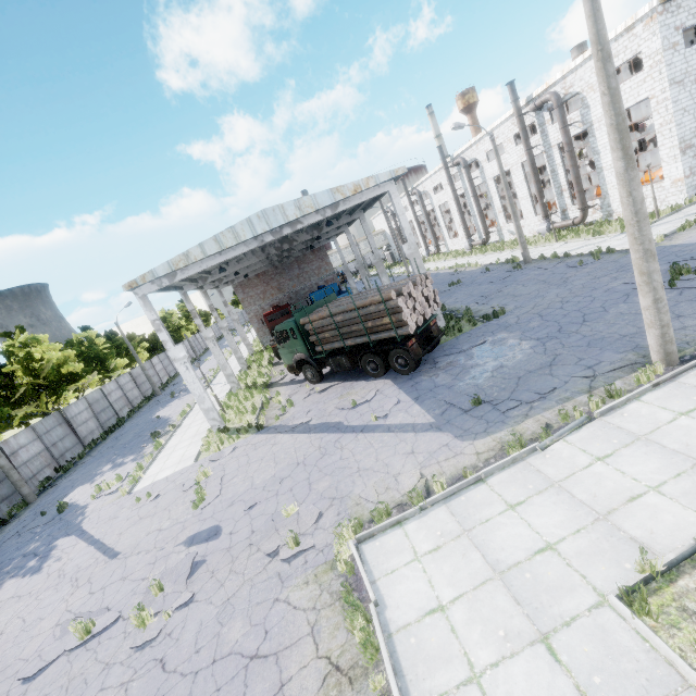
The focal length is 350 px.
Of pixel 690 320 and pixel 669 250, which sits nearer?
pixel 690 320

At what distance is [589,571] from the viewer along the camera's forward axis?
5055 millimetres

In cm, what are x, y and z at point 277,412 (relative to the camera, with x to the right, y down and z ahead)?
(-344, 318, 1708)

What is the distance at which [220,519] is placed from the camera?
10.4 m

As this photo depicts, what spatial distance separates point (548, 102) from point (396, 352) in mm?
27187

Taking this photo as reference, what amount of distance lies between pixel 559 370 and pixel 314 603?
29.1ft

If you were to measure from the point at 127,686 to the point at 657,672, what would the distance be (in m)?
8.34

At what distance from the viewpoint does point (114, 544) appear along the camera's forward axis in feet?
38.0

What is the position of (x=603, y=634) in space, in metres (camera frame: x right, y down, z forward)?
(3.18, 3.58, 4.34)

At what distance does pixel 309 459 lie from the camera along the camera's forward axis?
11492 mm

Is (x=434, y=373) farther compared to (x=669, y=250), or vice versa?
(x=669, y=250)

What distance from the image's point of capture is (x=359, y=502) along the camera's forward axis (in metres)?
8.48

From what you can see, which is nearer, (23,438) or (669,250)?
(669,250)

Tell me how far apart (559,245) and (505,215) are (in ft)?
46.6

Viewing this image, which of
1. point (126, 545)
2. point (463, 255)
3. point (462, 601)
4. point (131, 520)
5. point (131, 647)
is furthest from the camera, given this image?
point (463, 255)

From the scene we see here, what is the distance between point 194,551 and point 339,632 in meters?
5.09

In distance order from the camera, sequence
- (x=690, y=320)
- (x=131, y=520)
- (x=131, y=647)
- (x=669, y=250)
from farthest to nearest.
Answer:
(x=669, y=250) → (x=131, y=520) → (x=690, y=320) → (x=131, y=647)

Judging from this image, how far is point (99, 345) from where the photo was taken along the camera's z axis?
4003 cm

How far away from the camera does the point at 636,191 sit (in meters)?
7.49

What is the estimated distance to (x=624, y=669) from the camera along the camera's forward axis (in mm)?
3986

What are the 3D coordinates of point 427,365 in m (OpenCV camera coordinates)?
(3.39, 0.76, 14.76)

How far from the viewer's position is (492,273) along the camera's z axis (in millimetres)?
26516

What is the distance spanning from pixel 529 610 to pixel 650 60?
29836 mm
